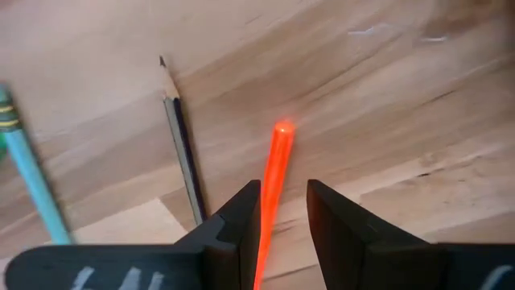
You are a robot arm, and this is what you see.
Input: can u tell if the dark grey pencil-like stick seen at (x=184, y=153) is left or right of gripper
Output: Should be left.
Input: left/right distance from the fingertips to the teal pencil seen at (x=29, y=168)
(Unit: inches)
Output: From here, 5.2 inches left.
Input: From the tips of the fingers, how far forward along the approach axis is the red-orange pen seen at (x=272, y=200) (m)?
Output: About 0.024 meters along the axis.
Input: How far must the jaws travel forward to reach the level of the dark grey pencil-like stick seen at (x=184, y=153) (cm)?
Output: I'd say 2.2 centimeters.
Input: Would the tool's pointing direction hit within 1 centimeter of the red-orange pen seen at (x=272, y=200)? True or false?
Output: False
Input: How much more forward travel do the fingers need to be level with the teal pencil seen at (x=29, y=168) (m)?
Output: About 0.025 meters along the axis.
